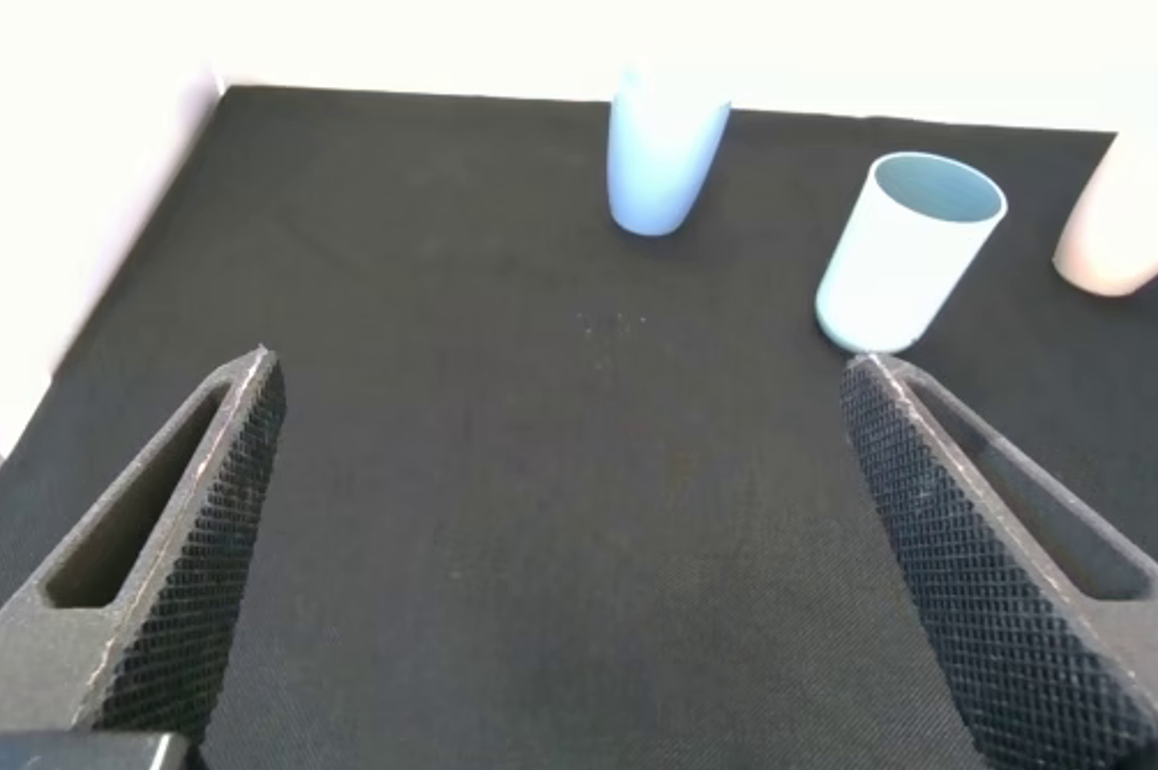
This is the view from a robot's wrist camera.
**How far is the light blue cup at (x=665, y=160) from me, looking through this camera?**
47.6 centimetres.

**Pick the farther one: the cream-beige cup at (x=1149, y=231) or the teal-green cup at (x=905, y=250).**
The cream-beige cup.

**What's the end-to-end length of the light blue cup at (x=665, y=160)?**
10.7 centimetres.

**How wide should I open the fingers to get around the light blue cup at (x=665, y=160)?**
6.7 centimetres.

